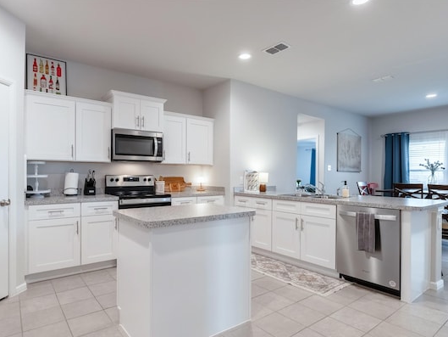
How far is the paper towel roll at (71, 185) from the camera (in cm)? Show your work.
Opposite edges: (71, 171), (70, 195)
Physical size: about 29.1 cm
Apparent size = sqrt((71 - 70)^2 + (195 - 171)^2) = 24 px
Focal length: about 280 px
Depth = focal length * physical size / apparent size = 280 * 29.1 / 24 = 339.5 cm
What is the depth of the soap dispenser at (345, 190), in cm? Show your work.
Opposite edges: (345, 180), (344, 197)
Physical size: about 21.6 cm
Apparent size = sqrt((345 - 344)^2 + (197 - 180)^2) = 17 px
Depth = focal length * physical size / apparent size = 280 * 21.6 / 17 = 355.8 cm
